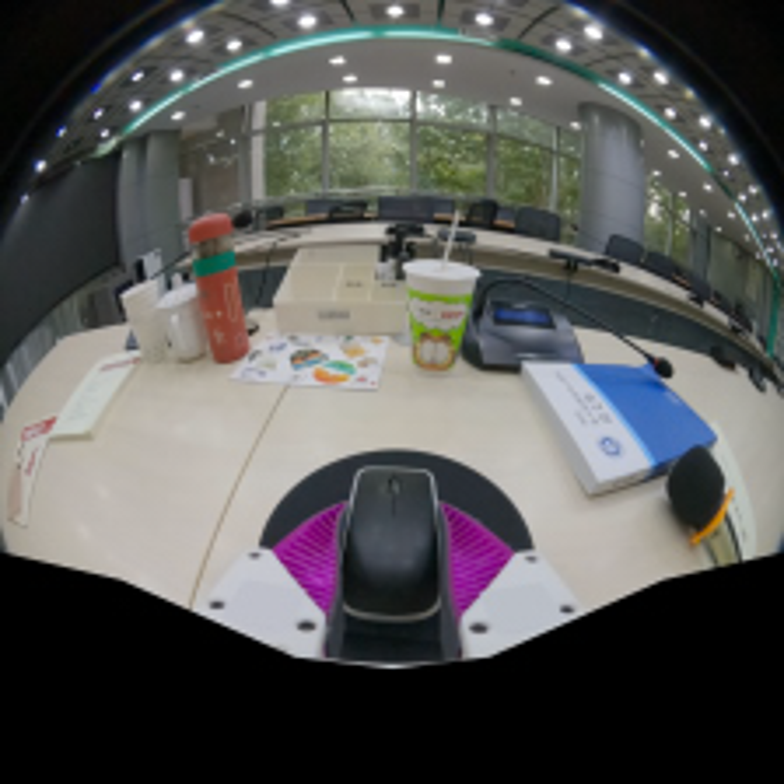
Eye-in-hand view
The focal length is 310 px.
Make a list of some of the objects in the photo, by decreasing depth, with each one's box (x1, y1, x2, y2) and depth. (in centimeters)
black office chair: [514, 206, 560, 242], 255.4 cm
black office chair: [329, 200, 368, 224], 247.0 cm
black office chair: [462, 200, 497, 228], 244.1 cm
black office chair: [606, 234, 644, 266], 233.4 cm
beige storage box: [273, 245, 406, 336], 48.2 cm
sticker sheet: [231, 332, 388, 392], 42.0 cm
white mug: [158, 284, 206, 360], 36.6 cm
red bottle: [189, 214, 248, 364], 32.5 cm
green and white paper cup: [402, 259, 480, 374], 32.2 cm
blue and white book: [522, 364, 718, 494], 27.4 cm

